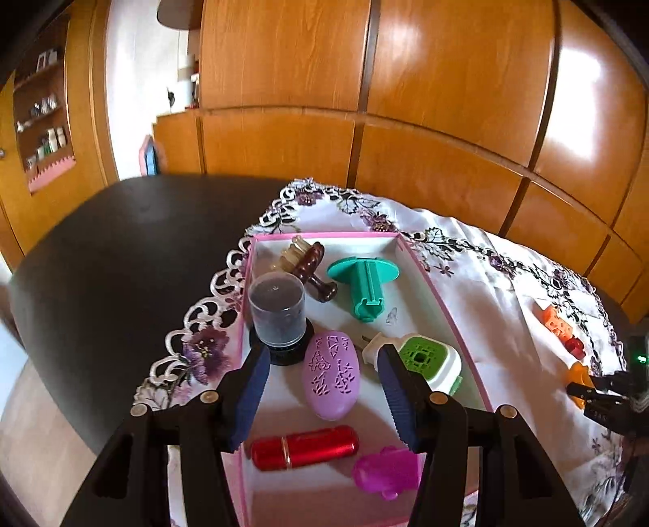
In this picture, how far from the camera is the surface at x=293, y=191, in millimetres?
444 millimetres
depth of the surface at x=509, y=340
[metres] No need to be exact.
0.24 metres
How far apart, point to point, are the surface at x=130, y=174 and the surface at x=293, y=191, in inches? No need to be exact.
26 inches
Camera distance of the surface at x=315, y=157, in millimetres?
488 millimetres
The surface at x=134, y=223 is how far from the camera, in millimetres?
367 millimetres
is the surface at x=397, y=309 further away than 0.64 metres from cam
no
